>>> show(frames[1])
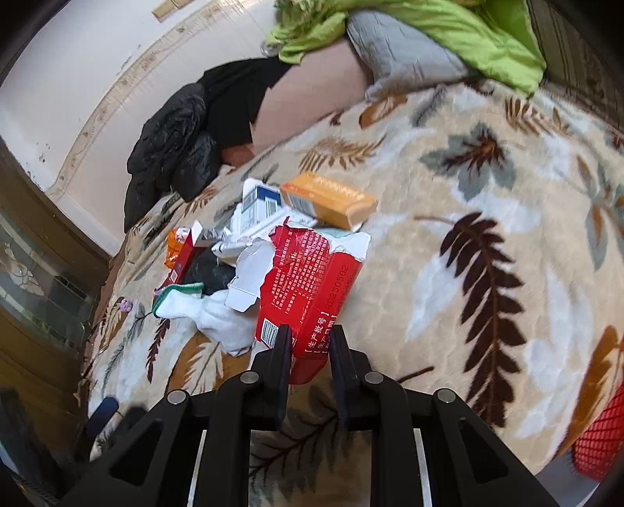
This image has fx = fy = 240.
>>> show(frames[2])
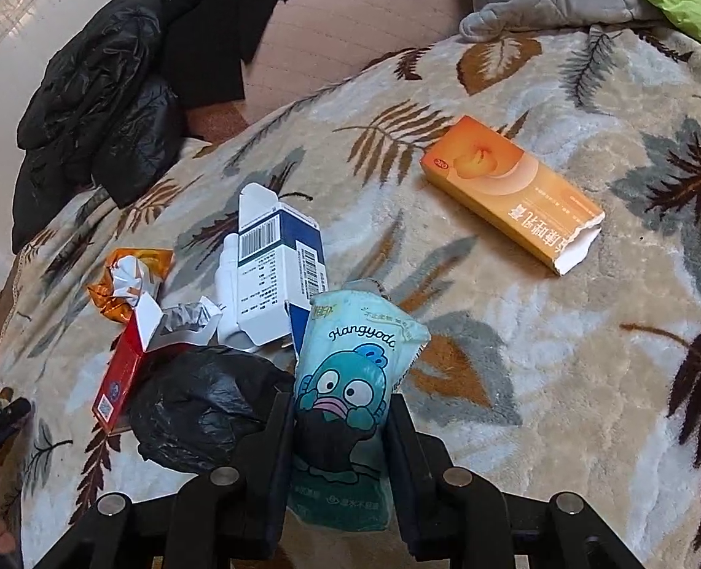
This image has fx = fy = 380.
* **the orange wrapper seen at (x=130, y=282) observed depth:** 255 mm
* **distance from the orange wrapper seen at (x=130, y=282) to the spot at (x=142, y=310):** 111 mm
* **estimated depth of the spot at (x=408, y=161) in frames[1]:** 247 mm
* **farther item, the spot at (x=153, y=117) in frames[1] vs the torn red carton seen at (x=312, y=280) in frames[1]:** the spot at (x=153, y=117) in frames[1]
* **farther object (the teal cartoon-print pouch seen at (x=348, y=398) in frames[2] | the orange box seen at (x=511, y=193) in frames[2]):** the orange box
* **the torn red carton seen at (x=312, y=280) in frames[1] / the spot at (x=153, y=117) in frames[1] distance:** 840 mm
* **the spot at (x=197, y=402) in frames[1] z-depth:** 68 mm
